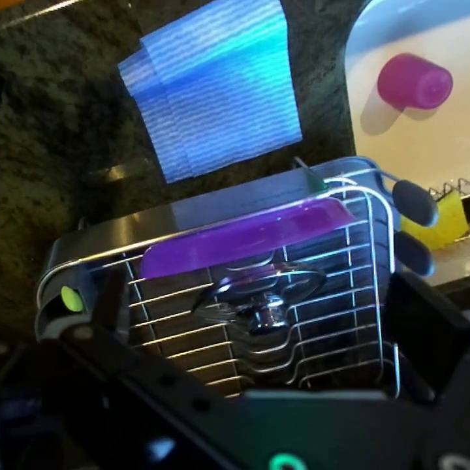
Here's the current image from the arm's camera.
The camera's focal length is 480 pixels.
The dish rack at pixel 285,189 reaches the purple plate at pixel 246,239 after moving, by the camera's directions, 2.4 inches to the left, 1.9 inches down and 5.2 inches back.
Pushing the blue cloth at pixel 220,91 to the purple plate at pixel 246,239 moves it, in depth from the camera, closer
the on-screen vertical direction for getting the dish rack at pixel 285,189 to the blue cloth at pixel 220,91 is up
